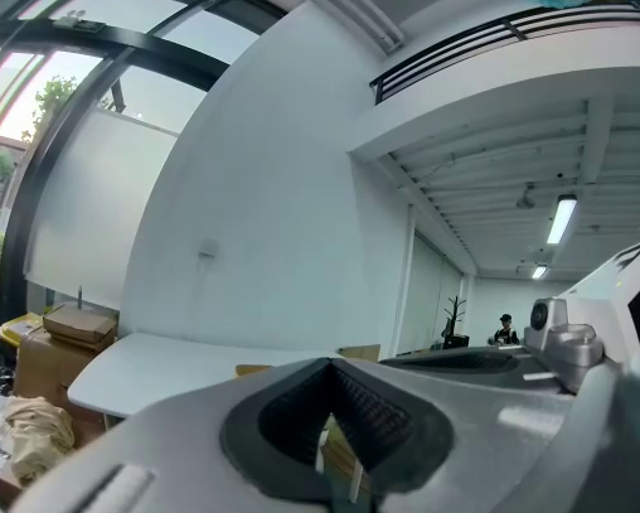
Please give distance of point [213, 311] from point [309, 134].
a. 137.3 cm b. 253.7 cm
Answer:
a
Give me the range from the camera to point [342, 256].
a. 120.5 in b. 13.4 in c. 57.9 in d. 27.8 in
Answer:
c
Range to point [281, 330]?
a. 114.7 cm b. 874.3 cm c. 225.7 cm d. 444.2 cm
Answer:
a
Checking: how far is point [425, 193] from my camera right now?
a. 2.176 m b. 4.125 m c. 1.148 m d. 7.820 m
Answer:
a
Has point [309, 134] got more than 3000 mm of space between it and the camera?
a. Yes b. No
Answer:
b
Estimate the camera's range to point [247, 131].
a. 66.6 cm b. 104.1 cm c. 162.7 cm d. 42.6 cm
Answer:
b
